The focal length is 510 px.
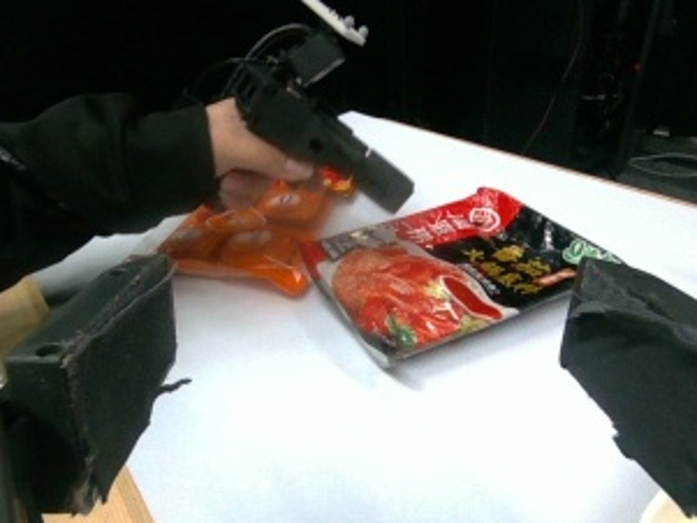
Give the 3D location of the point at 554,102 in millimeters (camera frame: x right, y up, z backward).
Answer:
(631, 487, -1579)

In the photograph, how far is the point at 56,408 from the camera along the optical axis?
0.203 feet

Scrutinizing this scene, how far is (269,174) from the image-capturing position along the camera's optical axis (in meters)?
0.378

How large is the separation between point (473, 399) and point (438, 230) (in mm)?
162

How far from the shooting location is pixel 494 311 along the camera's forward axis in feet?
1.127

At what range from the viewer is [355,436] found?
11.49 inches

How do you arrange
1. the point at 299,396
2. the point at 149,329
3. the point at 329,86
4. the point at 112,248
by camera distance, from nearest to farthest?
the point at 149,329 < the point at 299,396 < the point at 112,248 < the point at 329,86

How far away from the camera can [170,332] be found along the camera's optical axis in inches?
3.59

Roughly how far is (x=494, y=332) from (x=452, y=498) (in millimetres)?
130

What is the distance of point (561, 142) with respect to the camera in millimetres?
1662

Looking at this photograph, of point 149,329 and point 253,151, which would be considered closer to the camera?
point 149,329

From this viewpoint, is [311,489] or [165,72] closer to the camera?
[311,489]

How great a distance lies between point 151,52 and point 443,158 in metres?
0.829

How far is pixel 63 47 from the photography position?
98.3 centimetres

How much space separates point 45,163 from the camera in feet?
1.050

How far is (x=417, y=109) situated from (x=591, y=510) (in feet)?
5.172

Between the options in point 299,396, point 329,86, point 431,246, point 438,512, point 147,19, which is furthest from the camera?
point 329,86

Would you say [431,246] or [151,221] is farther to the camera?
[431,246]

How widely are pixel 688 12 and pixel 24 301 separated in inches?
89.33

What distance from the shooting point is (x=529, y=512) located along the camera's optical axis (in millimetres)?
249

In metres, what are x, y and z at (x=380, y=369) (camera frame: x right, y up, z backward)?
(0.021, -0.071, -0.334)

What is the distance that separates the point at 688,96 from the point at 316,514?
7.505 ft

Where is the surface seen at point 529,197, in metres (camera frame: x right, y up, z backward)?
(0.178, 0.063, -0.508)
